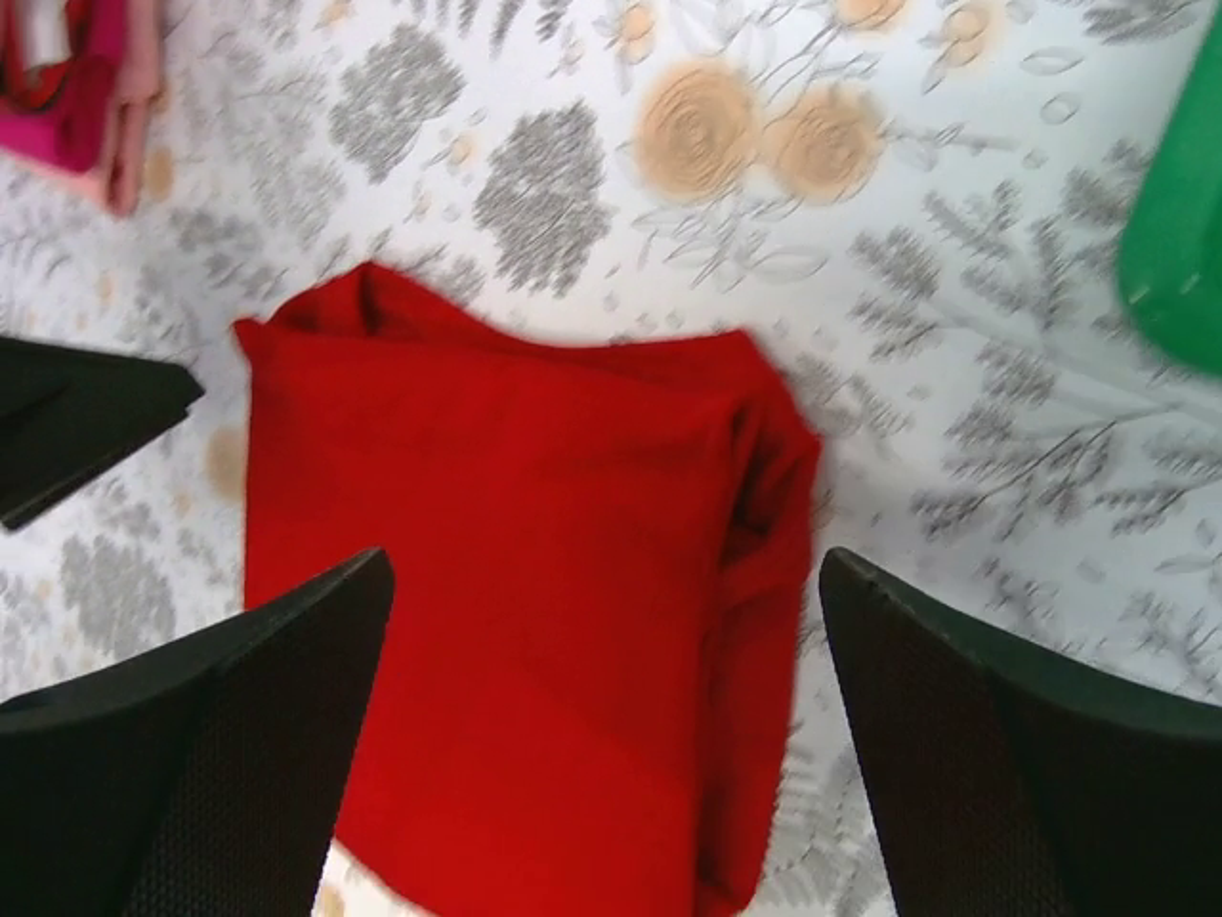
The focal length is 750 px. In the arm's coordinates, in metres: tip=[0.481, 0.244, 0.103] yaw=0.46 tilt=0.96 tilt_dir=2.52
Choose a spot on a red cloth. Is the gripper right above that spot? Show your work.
Red cloth: at (587, 514)
Spot straight below the gripper: (750, 523)
Offset right in the picture: about -0.048 m
Offset up in the picture: about -0.001 m
Picture right, in the arm's axes = (cos(yaw), sin(yaw)) = (cos(0.46), sin(0.46)) = (0.896, 0.444)
Picture up, in the arm's axes = (-sin(yaw), cos(yaw)) = (-0.444, 0.896)
Move = offset right * picture right + offset up * picture up = -0.048 * (0.896, 0.444) + (-0.001) * (-0.444, 0.896) = (-0.043, -0.022) m
New position = tip + move = (0.481, 0.244) + (-0.043, -0.022) = (0.438, 0.222) m
Distance to move = sqrt((-0.043)^2 + (-0.022)^2) = 0.048 m
Lined up (within 0.02 m)? 0.048 >= 0.02, so no
